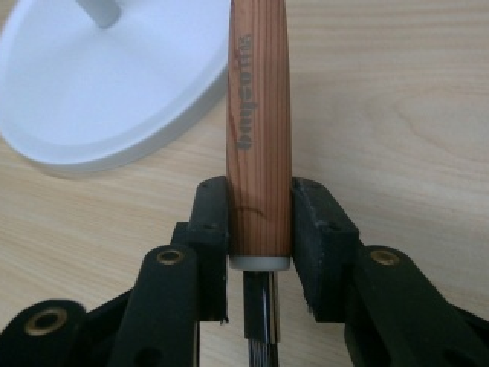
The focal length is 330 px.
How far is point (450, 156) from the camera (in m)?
0.13
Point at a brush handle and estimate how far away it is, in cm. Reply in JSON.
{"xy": [259, 129], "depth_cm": 8.7}
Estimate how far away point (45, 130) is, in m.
0.20
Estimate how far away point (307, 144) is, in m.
0.15
